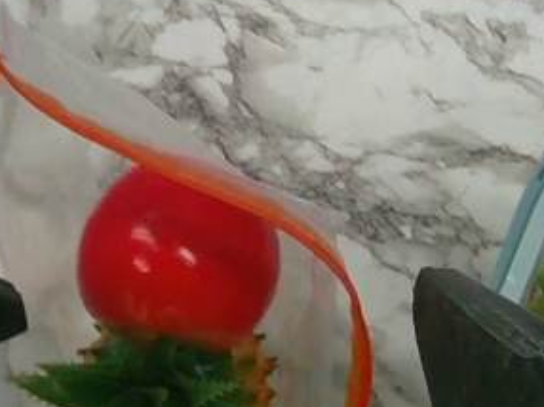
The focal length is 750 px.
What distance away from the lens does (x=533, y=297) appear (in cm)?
28.3

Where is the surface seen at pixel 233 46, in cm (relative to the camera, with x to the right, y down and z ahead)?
(-2.7, -10.8, 51.2)

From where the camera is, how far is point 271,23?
0.51m

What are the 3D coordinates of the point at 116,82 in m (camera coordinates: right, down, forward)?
(-0.107, -0.083, 0.510)

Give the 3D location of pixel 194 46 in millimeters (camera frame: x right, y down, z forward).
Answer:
(-54, -109, 518)

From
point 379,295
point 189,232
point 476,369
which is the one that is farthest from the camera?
point 379,295

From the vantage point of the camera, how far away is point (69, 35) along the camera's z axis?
54.2 cm

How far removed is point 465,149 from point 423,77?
0.185ft

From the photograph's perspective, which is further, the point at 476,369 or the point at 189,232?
the point at 189,232

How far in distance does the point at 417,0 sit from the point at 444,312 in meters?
0.40

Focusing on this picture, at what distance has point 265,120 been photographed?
48.6 centimetres

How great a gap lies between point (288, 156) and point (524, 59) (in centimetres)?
15.7

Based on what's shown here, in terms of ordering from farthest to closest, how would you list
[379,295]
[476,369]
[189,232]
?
[379,295] > [189,232] > [476,369]

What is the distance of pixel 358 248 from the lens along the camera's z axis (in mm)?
443

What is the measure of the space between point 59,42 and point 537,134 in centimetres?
33.5

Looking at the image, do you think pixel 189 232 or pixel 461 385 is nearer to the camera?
pixel 461 385

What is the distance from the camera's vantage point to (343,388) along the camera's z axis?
41.2cm

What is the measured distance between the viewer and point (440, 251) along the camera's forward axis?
1.423 feet

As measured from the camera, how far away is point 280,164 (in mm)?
472

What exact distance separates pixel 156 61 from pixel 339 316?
0.22 m

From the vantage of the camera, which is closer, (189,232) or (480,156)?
(189,232)

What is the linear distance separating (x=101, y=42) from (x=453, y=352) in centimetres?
45.7

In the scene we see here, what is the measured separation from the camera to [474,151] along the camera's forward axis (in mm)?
453
